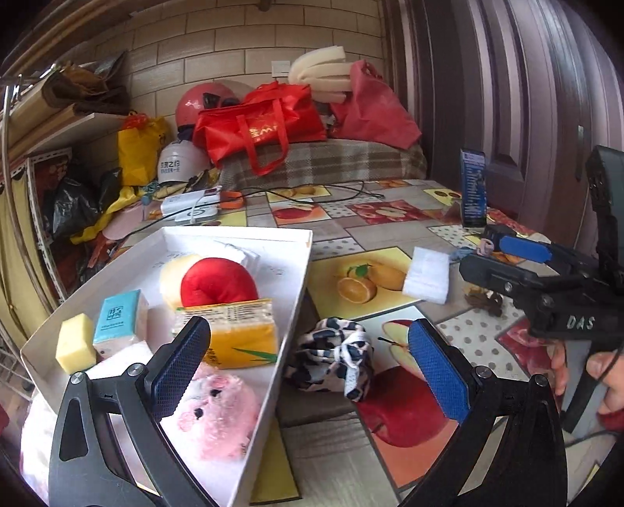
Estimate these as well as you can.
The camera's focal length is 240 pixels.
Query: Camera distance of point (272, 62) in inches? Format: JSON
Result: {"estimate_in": 31.4}
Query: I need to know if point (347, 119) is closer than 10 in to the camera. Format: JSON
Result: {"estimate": false}
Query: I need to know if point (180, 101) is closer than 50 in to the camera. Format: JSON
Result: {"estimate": true}
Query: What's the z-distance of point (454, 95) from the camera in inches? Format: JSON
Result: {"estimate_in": 26.3}
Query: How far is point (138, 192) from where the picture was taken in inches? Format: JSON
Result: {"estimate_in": 27.1}
